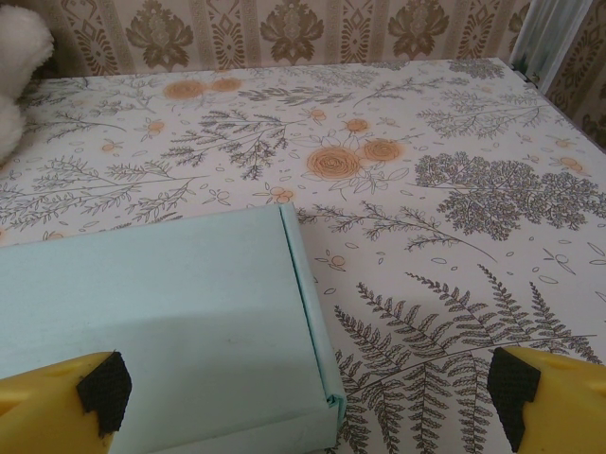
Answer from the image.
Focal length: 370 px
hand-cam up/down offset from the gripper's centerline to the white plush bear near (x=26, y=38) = up: 86 millimetres
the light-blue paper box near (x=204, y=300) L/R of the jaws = left
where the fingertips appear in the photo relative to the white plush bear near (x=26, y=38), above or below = below
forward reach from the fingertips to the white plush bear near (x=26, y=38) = 300 millimetres
